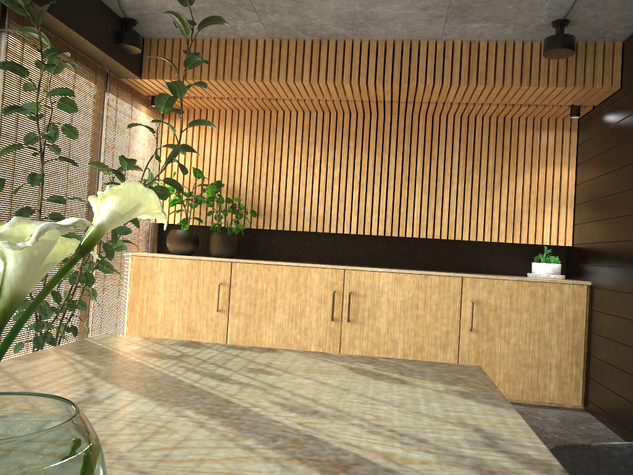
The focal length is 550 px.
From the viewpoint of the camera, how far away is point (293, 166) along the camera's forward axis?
21.7 ft

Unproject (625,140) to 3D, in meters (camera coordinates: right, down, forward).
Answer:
(2.73, -0.86, 4.84)

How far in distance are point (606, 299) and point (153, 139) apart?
204 inches

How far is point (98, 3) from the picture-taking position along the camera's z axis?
478cm

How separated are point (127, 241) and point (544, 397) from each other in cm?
429

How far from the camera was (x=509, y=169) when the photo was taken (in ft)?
20.5

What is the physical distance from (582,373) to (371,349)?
2100mm

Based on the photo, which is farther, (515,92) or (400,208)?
(400,208)

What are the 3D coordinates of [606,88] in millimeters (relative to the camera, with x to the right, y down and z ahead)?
(2663, -1367, 5041)

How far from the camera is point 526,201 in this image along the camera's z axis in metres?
6.17

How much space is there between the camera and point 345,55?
536 centimetres

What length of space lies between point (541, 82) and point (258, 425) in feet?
15.4

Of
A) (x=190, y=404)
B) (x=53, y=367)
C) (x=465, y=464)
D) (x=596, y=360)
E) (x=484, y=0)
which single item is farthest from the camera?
(x=596, y=360)

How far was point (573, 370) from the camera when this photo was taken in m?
5.47

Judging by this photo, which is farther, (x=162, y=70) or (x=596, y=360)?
(x=162, y=70)

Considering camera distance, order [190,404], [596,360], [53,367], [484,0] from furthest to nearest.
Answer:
[596,360], [484,0], [53,367], [190,404]

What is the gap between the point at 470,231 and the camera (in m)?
6.29

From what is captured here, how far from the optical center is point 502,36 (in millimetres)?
5063

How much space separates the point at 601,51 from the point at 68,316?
547 centimetres

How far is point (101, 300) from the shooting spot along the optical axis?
558cm

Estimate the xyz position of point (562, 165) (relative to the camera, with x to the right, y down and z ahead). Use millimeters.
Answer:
(2757, -808, 6151)

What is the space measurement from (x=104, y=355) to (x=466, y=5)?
3917mm

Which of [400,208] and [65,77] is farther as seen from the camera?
[400,208]
